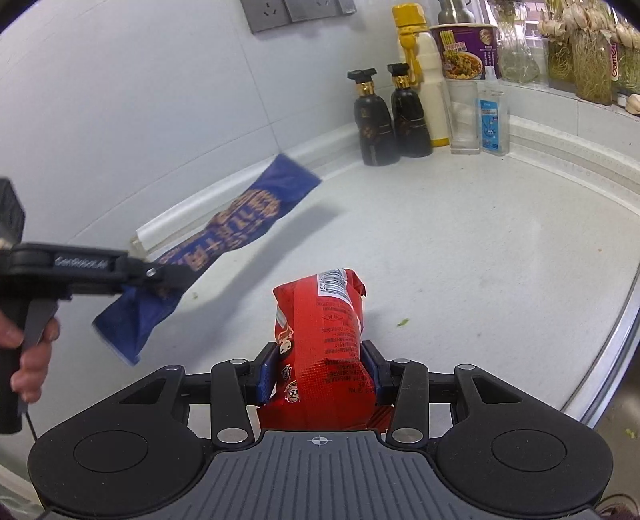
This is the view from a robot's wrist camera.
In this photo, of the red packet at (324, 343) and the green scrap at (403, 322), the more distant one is the green scrap.
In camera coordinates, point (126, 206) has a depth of 353 millimetres.
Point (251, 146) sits 395 millimetres from the camera.
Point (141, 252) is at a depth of 385 millimetres.
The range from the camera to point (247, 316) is 262 millimetres.
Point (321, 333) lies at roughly 108 millimetres from the camera.
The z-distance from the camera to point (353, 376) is 94 millimetres.
